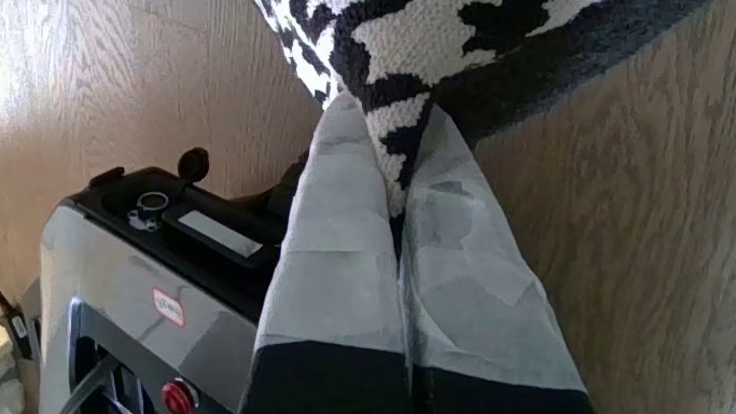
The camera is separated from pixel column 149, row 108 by 0.84 m.
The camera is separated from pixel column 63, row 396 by 0.67 m.
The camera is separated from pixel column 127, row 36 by 0.81 m.
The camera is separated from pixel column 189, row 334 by 0.48 m.
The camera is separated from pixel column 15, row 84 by 1.02 m.
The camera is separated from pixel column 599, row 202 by 0.55 m.
